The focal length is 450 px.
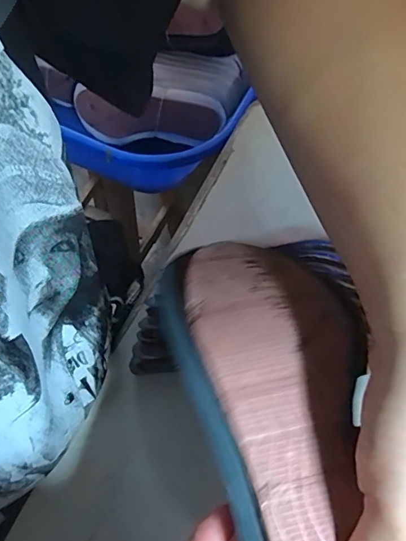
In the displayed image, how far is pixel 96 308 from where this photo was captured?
318 millimetres

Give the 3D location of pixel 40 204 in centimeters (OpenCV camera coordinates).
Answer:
(-9.2, -3.7, 25.1)

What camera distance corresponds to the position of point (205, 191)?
1.717 feet

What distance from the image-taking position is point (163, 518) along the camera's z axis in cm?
35.3

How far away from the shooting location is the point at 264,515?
0.570 feet

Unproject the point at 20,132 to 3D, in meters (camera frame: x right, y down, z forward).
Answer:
(-0.091, -0.068, 0.226)

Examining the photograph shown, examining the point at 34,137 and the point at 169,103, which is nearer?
the point at 34,137

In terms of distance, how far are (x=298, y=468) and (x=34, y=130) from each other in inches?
7.86

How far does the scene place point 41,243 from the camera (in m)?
0.264

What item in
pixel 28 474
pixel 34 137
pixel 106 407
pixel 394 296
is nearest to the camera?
pixel 394 296

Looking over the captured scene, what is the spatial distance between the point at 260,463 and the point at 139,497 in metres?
0.230

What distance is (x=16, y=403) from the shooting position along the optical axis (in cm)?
25.7

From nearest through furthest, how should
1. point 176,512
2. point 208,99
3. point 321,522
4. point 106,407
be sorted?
1. point 321,522
2. point 176,512
3. point 106,407
4. point 208,99

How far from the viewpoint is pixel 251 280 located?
234 millimetres

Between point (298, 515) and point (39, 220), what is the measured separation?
202 mm

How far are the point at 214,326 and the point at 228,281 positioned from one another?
37 mm

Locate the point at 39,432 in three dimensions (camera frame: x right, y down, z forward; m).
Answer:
(-0.109, 0.107, 0.280)

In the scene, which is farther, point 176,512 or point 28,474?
point 176,512

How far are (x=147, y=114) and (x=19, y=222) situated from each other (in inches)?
19.78

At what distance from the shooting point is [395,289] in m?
0.154

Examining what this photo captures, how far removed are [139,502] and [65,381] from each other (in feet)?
0.429

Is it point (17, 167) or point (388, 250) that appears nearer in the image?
point (388, 250)

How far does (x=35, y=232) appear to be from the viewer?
0.259 meters
